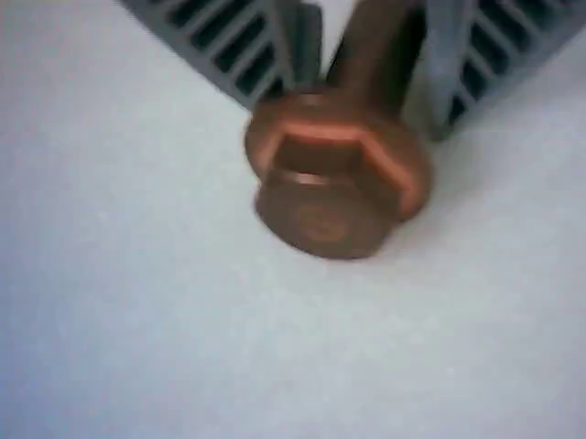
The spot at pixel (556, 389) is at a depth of 17.3 cm.
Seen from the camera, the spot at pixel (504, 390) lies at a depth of 17.3 cm.
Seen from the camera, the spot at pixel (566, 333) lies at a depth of 17.0 cm.
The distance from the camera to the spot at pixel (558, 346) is 17.1 cm.
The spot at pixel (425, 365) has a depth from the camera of 18.9 cm.
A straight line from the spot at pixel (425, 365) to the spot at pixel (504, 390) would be 3.2 cm long.
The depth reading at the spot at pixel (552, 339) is 17.1 cm.
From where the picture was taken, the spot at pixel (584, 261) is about 18.1 cm away.
